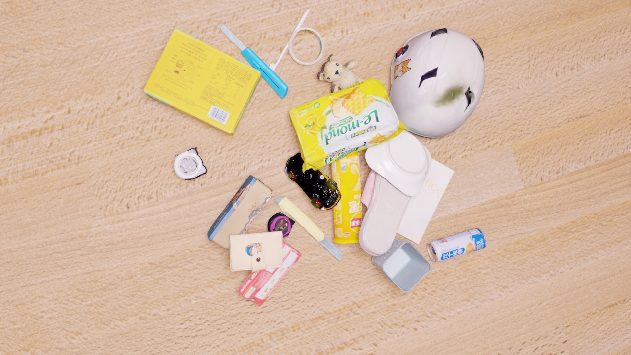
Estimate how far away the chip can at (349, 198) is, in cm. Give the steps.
Edge pixels: (347, 155), (351, 243)
Physical span across the view ≈ 20.7 cm
Apparent span = sqrt((351 - 347)^2 + (243 - 155)^2) = 88 px
Focal length ≈ 450 px
Distance = focal length * physical span / apparent span = 450 * 20.7 / 88 = 105.9 cm
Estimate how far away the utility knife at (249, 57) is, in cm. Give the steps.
Edge pixels: (220, 25), (286, 93)
Physical span across the view ≈ 22.0 cm
Apparent span = sqrt((286 - 220)^2 + (93 - 25)^2) = 95 px
Distance = focal length * physical span / apparent span = 450 * 22.0 / 95 = 104.2 cm
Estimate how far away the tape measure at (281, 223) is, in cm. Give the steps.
Edge pixels: (269, 219), (291, 229)
Physical span across the view ≈ 5.6 cm
Apparent span = sqrt((291 - 269)^2 + (229 - 219)^2) = 24 px
Distance = focal length * physical span / apparent span = 450 * 5.6 / 24 = 105.0 cm
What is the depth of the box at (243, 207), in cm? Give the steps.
Edge pixels: (262, 183), (217, 243)
Physical span across the view ≈ 16.9 cm
Apparent span = sqrt((262 - 217)^2 + (243 - 183)^2) = 75 px
Distance = focal length * physical span / apparent span = 450 * 16.9 / 75 = 101.4 cm
